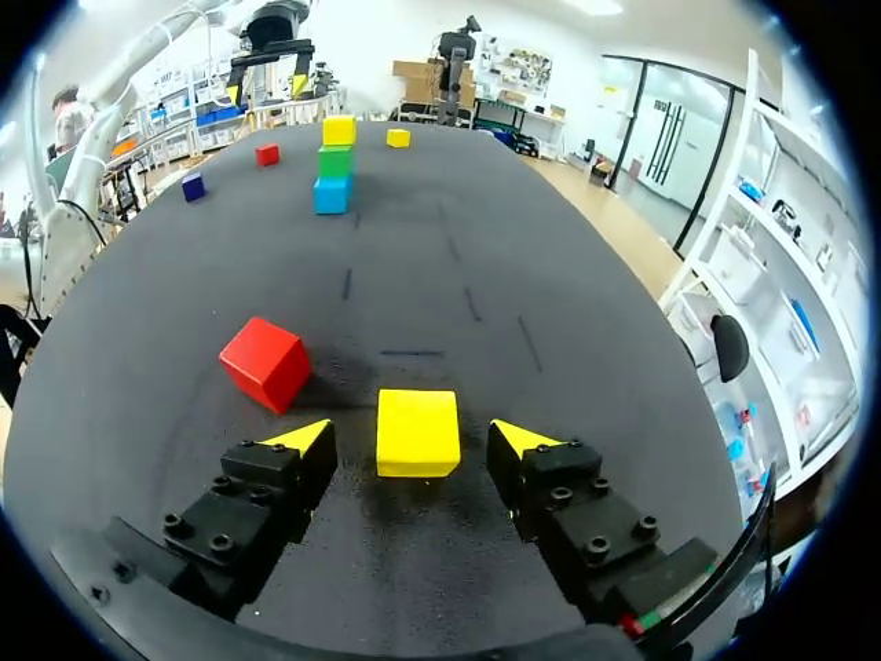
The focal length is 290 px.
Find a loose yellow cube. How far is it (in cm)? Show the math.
Position in the image: (417, 430)
Edges: (377, 432), (459, 435)
Apparent size = sqrt((459 - 377)^2 + (435 - 432)^2) = 82 px
Actual size: about 2.8 cm
Distance from the camera = focal length * actual size / apparent size = 290 * 2.8 / 82 = 9.9 cm
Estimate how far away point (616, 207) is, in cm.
281.2
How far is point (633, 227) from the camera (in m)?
2.457
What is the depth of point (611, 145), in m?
3.168
